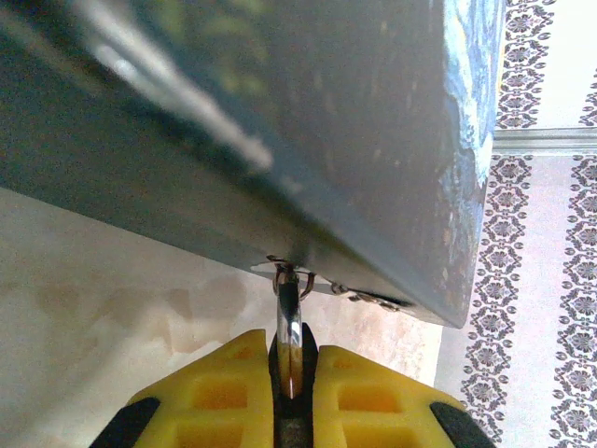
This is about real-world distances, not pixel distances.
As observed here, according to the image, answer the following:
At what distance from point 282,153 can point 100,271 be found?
0.07 meters

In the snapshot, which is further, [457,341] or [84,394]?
[457,341]

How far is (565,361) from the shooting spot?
1.936ft

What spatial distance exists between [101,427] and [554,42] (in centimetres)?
66.1

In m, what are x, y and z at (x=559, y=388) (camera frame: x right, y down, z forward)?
(0.429, 0.260, 0.583)

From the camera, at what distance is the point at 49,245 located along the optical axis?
0.08 meters

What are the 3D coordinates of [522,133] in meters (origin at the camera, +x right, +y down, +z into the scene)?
(0.447, -0.181, 0.704)

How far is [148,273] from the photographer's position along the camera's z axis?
4.09 inches

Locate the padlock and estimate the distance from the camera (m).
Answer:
(289, 322), 0.084 m

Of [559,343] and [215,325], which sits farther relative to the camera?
[559,343]

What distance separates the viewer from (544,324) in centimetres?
61.9

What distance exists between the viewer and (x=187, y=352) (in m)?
0.12

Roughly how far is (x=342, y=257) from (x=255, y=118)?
31mm

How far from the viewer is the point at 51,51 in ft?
0.10

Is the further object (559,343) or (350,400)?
(559,343)

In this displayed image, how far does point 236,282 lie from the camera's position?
13.8 centimetres

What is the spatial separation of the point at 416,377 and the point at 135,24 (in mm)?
509

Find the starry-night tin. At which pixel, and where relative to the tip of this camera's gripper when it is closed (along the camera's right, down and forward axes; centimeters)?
(373, 140), offset (1.3, -4.9, -3.2)

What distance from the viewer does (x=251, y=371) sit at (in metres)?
0.07
